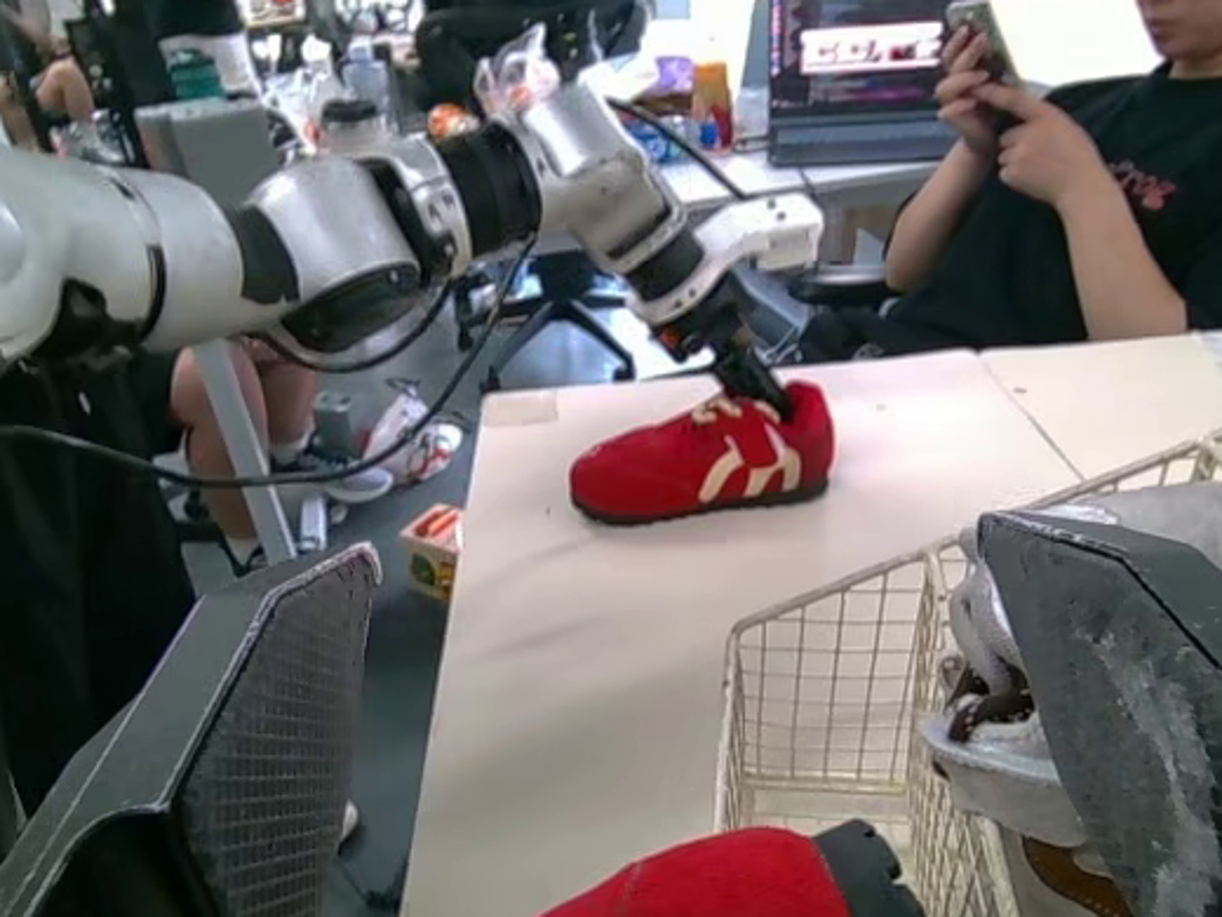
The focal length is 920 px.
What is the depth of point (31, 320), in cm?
29.0
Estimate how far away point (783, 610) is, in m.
0.304
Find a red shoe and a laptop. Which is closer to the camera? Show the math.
Red shoe: pixel (727, 454), depth ≈ 53.8 cm
Laptop: pixel (854, 41), depth ≈ 134.1 cm
Compare the depths: 53.8 < 134.1
Closer: red shoe
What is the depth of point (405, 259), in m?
0.405
